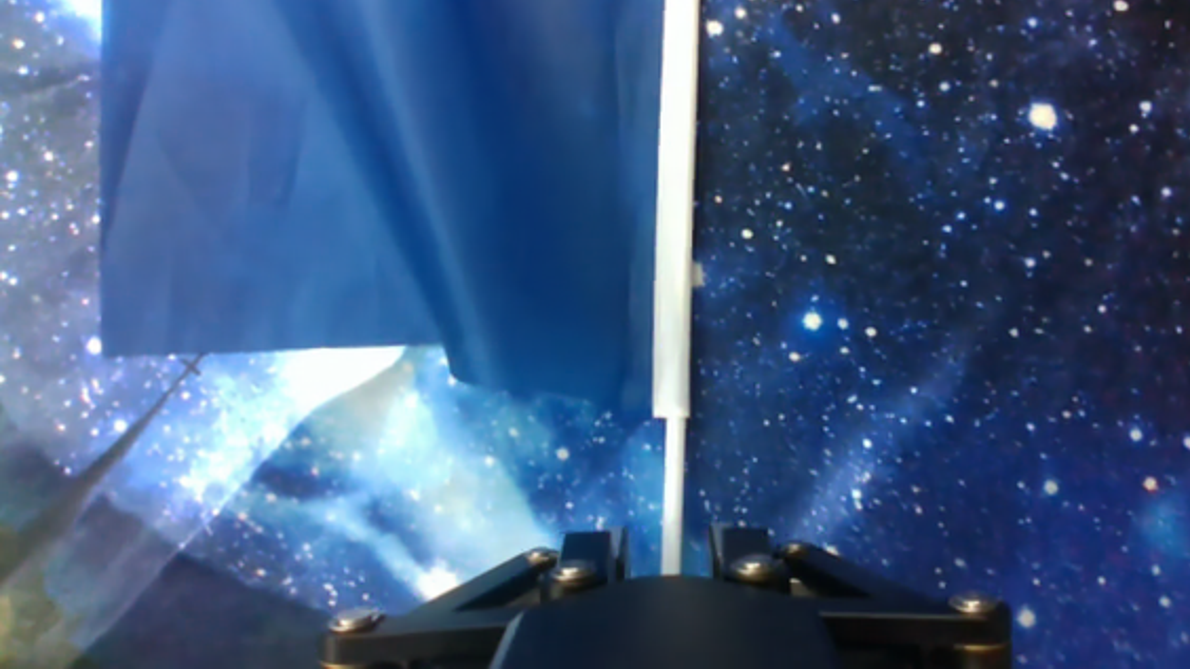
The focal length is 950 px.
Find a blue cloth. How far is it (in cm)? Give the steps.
Pixel: (382, 70)
Edge pixels: (101, 144), (656, 162)
Size in pixels = sqrt((656 - 101)^2 + (162 - 144)^2) = 555 px
Actual size ≈ 15.9 cm
Distance = focal length * actual size / size in pixels = 950 * 15.9 / 555 = 27.2 cm
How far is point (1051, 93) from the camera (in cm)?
28.0
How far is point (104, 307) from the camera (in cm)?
27.1
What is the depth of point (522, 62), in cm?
27.7
